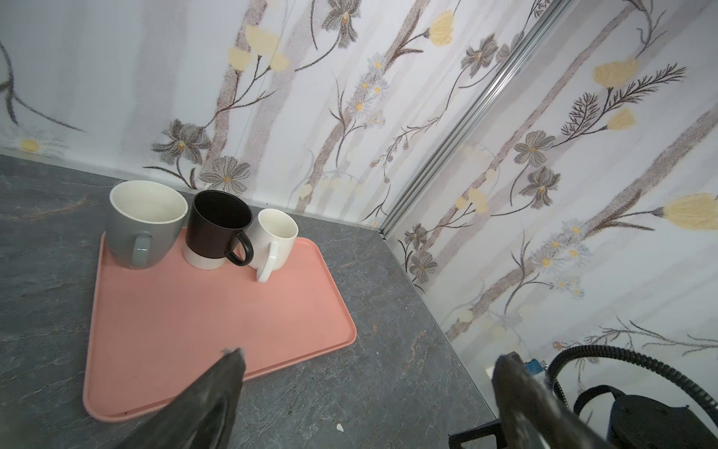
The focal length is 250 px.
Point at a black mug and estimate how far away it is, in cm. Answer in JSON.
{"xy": [220, 216], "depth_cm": 43.9}
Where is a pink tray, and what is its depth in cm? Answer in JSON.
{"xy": [173, 312], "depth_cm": 35.1}
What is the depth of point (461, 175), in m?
0.846
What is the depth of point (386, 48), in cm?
59.1
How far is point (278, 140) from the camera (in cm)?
60.7
